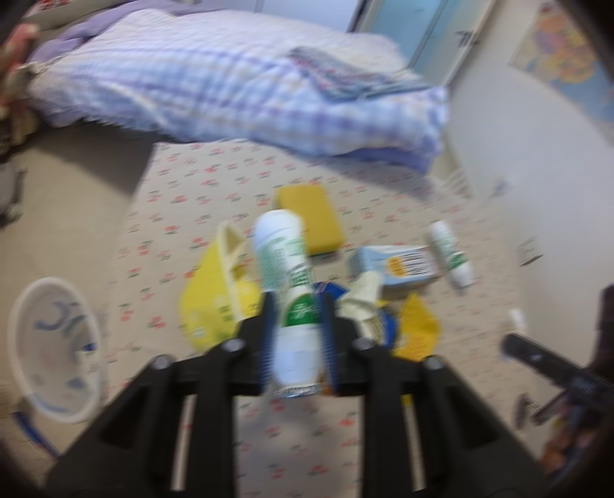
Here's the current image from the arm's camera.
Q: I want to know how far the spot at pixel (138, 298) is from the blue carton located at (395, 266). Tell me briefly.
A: roughly 0.287 meters
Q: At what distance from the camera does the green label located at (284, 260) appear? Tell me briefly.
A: Roughly 0.128 meters from the viewpoint.
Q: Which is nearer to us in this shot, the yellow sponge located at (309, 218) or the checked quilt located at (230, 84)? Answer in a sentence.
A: The closer one is the yellow sponge.
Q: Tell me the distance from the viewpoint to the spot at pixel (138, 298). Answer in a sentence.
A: It's roughly 0.203 meters from the lens.
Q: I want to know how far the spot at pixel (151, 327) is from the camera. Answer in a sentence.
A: Its depth is about 0.190 meters.
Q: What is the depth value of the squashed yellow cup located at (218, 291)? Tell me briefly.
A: About 0.168 meters from the camera.
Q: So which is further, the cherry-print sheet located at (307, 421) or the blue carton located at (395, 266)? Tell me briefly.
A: Probably the blue carton.
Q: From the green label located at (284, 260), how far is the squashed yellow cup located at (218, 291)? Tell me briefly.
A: About 0.070 meters apart.
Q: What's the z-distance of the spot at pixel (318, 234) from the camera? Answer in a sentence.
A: That's 0.254 meters.
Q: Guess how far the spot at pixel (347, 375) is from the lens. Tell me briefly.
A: 0.067 meters, roughly.
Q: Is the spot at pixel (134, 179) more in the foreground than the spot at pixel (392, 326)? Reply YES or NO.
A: NO
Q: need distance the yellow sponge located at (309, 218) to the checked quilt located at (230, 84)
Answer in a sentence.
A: That's roughly 0.300 meters.
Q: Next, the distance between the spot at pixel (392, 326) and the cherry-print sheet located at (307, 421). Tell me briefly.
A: 0.132 meters or so.
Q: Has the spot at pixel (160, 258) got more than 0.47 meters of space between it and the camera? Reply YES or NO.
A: NO
